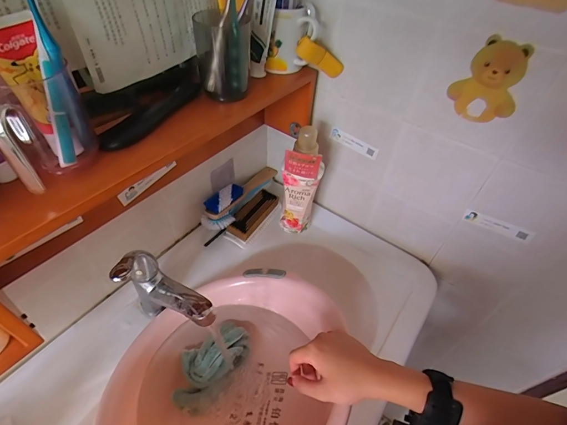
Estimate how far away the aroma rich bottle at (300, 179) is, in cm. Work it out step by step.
Edge pixels: (305, 126), (300, 232)
Actual size across the view ~ 21.8 cm
Apparent size = sqrt((305 - 300)**2 + (232 - 126)**2) = 106 px
Focal length ~ 320 px
Depth = focal length * actual size / apparent size = 320 * 21.8 / 106 = 65.8 cm
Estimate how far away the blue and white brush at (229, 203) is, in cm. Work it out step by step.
Edge pixels: (202, 225), (270, 167)
Actual size across the view ~ 20.7 cm
Apparent size = sqrt((270 - 202)**2 + (225 - 167)**2) = 89 px
Depth = focal length * actual size / apparent size = 320 * 20.7 / 89 = 74.4 cm
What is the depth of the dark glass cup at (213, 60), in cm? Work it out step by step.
Edge pixels: (217, 9), (217, 100)
Actual size across the view ~ 12.8 cm
Apparent size = 100 - 9 = 91 px
Depth = focal length * actual size / apparent size = 320 * 12.8 / 91 = 45.0 cm
